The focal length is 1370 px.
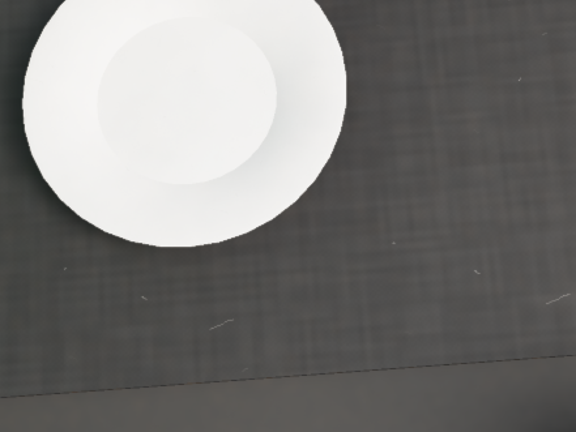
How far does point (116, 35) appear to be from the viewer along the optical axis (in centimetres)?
71.3

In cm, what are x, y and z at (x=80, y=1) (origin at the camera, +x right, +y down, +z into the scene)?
(-10.8, -11.2, 71.2)

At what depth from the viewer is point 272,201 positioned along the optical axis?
67.2 centimetres

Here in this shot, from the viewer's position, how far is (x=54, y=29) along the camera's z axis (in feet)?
2.322

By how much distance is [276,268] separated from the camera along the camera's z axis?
26.59 inches

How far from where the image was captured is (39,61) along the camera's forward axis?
70.3 centimetres

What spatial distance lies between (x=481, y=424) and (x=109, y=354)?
18.3cm

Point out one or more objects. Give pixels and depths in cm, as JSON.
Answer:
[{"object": "plate", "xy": [184, 95], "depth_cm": 70.2}]

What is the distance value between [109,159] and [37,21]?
9.3 cm

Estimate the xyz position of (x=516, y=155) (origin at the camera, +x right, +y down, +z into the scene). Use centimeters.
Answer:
(11.5, -3.0, 68.5)

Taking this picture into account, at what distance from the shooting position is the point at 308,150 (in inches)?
26.75

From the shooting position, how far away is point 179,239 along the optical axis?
2.192 ft

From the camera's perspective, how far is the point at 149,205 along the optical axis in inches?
26.70
